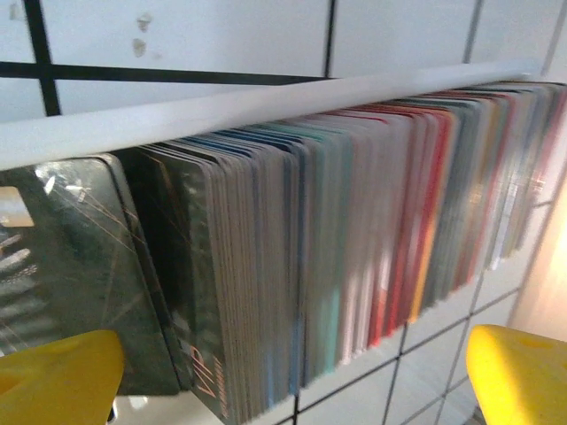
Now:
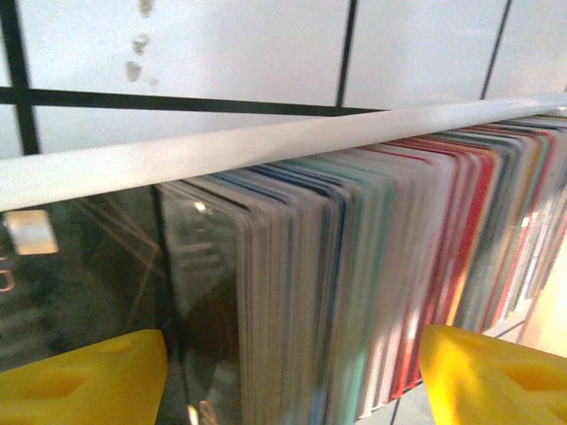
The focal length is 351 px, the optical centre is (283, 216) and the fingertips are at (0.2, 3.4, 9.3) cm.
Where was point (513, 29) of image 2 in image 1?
[491, 3]
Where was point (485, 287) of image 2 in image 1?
[456, 242]
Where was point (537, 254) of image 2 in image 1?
[508, 213]
